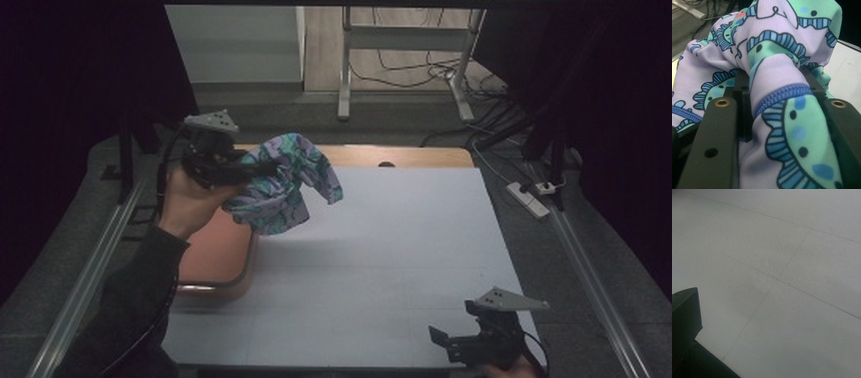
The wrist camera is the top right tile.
The 3D distance between the cloth at <781, 90> and the spot at pixel <789, 48> comes to 3.1 cm.
Taking depth into account, the spot at pixel <764, 116> and the spot at pixel <709, 15> are 214.1 cm apart.
The range from the camera to the spot at pixel <681, 21> is 175.2 cm.
The estimated depth of the cloth at <781, 90> from the camera is 7.2 cm.
